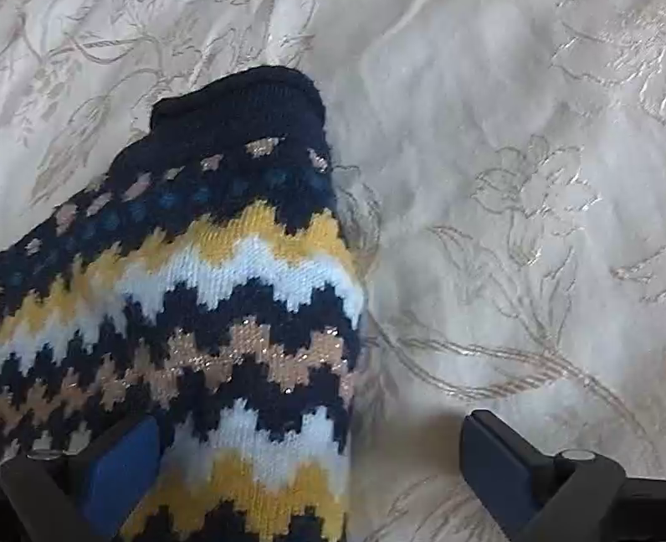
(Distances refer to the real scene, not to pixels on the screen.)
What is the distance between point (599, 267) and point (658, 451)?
0.149 feet

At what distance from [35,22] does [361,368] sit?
0.336 m

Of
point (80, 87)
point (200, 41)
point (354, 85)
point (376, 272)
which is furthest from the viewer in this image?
point (80, 87)

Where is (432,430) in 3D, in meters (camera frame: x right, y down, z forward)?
(0.024, 0.038, 0.144)

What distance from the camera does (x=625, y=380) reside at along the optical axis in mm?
125

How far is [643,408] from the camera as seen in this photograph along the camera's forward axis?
121 mm

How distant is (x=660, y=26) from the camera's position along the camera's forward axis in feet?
0.493

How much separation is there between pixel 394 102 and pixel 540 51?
4.8 centimetres

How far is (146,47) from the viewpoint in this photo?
26.9 centimetres

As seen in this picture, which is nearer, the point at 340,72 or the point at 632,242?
the point at 632,242

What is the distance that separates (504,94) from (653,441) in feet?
0.337

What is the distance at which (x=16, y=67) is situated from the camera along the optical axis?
338mm

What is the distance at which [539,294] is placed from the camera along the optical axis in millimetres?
145

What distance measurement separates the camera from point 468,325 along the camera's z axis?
151mm

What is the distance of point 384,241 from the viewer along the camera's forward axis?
172 millimetres

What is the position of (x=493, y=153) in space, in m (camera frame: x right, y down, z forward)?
(0.044, -0.032, 0.165)

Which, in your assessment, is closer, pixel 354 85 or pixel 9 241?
pixel 354 85
